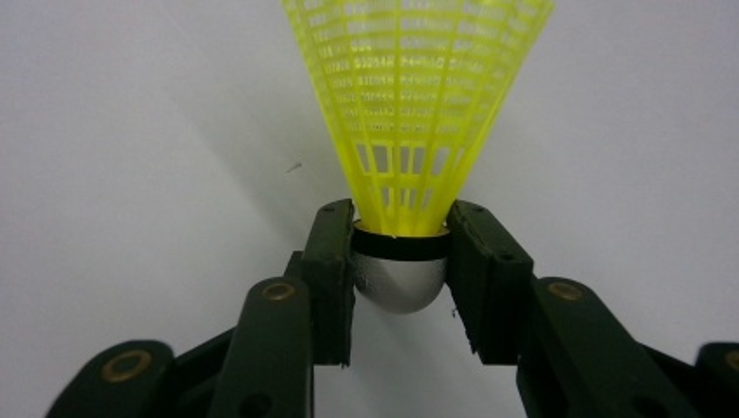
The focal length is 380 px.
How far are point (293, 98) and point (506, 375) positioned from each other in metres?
0.129

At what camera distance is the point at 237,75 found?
138mm

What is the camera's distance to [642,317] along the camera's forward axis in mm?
153

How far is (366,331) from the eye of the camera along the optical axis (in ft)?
0.433

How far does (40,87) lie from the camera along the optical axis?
0.125m

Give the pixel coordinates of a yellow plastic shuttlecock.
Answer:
(410, 105)

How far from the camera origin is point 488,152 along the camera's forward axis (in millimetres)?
151

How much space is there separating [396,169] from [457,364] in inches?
3.73

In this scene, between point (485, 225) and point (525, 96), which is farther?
point (525, 96)

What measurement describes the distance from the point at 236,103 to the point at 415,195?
0.092m

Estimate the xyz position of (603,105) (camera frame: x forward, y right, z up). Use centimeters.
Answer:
(16.5, 10.3, 4.5)

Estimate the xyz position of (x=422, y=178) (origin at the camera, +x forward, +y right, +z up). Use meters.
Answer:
(0.071, 0.010, 0.006)

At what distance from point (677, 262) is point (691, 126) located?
6.4 centimetres

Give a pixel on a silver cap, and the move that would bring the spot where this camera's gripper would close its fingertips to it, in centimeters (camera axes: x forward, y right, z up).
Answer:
(400, 283), offset (-3.3, -0.2, -0.9)

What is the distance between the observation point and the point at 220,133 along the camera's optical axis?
0.133 meters

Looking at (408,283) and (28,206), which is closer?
(408,283)

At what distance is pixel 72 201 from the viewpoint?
122 mm

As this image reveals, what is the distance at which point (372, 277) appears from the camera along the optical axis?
80 millimetres

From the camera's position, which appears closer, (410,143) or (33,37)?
(410,143)
